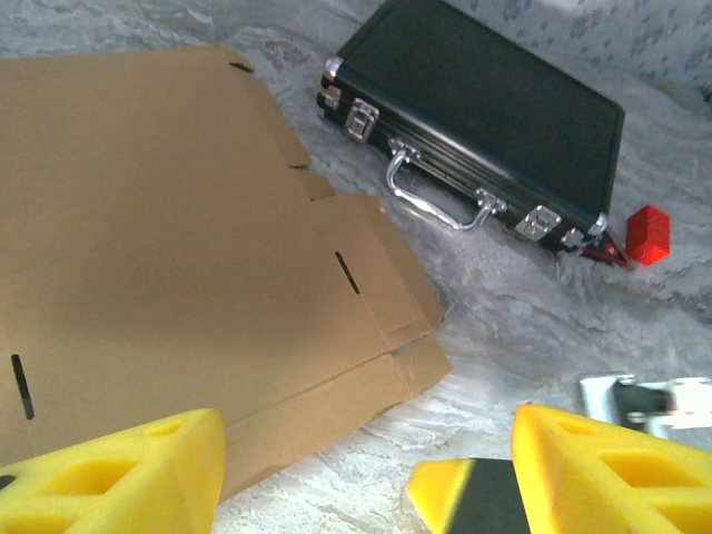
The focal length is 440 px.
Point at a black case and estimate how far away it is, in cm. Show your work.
Position in the image: (426, 86)
Opposite edges: (340, 50), (608, 208)
Size in the image = √((608 - 340)² + (208 - 50)²) = 311 px
Real size ≈ 29.0 cm
Depth = focal length × real size / size in the image = 440 × 29.0 / 311 = 41.0 cm
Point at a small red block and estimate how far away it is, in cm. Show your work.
Position in the image: (649, 227)
Opposite edges: (648, 205), (648, 265)
Size in the image = 265 - 205 = 60 px
Real size ≈ 6.9 cm
Depth = focal length × real size / size in the image = 440 × 6.9 / 60 = 50.6 cm
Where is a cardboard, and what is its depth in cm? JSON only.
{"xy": [186, 272], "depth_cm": 30.3}
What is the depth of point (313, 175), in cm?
39.5
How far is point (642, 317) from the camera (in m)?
0.441
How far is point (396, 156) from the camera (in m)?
0.411
